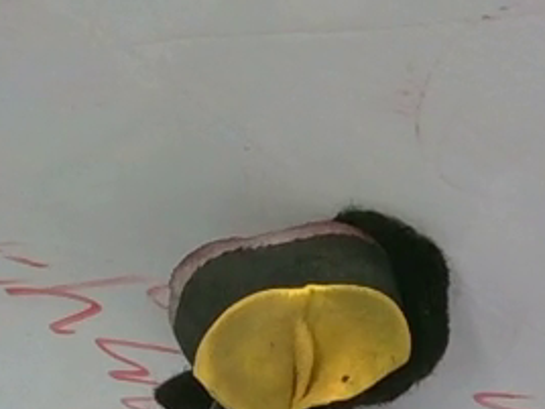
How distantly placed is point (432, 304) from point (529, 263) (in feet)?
0.062

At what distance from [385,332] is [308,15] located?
50 mm

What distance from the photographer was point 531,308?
153mm

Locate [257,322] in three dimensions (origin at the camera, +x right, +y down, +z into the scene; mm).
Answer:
(-2, 18, 135)

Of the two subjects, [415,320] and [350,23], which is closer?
[350,23]

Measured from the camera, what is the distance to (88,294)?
194 mm

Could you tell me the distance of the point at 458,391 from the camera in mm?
174

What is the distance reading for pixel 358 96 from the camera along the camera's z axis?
0.134 meters

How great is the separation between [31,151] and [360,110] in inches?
2.48

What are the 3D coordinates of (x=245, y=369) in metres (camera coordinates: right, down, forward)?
(-0.004, 0.025, 0.135)

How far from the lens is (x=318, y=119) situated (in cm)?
14.0

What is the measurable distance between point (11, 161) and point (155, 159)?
29 millimetres

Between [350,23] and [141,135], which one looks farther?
[141,135]

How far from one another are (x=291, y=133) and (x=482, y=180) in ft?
0.102

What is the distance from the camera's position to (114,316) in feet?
0.644

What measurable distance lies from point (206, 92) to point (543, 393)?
8.7cm

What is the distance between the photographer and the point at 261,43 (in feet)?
0.436

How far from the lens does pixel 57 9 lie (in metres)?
0.138

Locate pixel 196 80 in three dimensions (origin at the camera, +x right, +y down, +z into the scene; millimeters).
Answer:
(-12, -19, 142)

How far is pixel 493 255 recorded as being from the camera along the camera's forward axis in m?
0.148

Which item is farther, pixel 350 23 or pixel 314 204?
pixel 314 204
